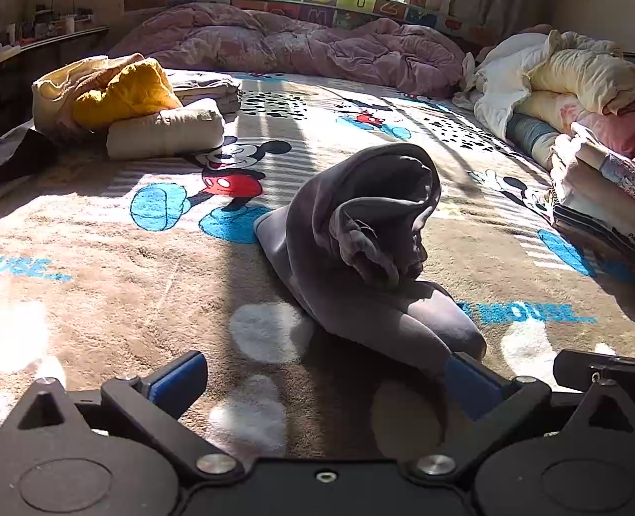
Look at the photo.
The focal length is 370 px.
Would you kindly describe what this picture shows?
A black gripper with blue pads faces a crumpled grey piece of fabric on a sunlit bed with a cartoon-patterned cover, with folded fabrics on either side and a rumpled quilt at the back.
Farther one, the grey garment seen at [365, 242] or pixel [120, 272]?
pixel [120, 272]
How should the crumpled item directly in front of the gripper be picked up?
Pinch a raised fold gently.
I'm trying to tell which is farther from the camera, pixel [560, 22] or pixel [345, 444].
pixel [560, 22]
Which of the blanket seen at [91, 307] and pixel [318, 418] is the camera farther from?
blanket seen at [91, 307]
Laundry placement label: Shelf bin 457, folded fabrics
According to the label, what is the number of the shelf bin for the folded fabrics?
Bin 457
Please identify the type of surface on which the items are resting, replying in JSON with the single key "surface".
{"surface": "bed"}
